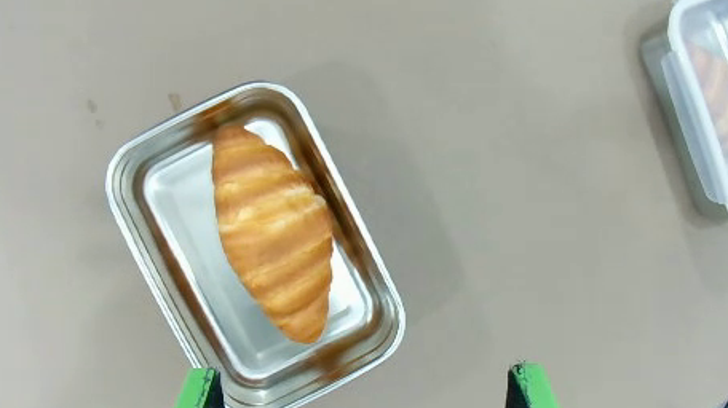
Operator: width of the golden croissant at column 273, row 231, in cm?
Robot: Close to 7.1 centimetres.
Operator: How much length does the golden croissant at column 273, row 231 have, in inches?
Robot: 4.8 inches, roughly.
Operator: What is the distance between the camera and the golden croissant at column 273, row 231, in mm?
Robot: Approximately 337 millimetres.
